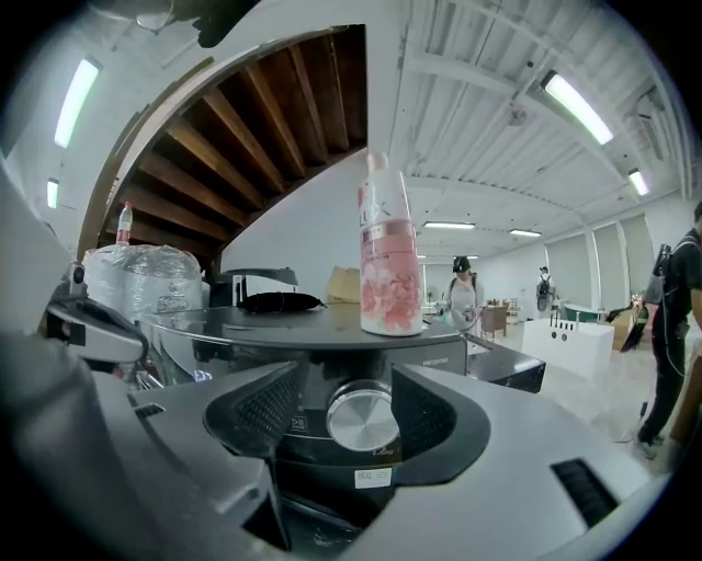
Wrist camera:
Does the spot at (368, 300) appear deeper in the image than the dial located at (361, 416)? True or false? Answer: true
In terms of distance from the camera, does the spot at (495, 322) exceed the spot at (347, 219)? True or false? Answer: true
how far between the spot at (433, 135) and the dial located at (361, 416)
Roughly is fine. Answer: 2.3 m
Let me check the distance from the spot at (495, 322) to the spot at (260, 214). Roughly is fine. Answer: 4.7 m
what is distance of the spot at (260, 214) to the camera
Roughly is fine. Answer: 1.5 m
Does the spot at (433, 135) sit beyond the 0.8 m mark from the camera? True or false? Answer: true
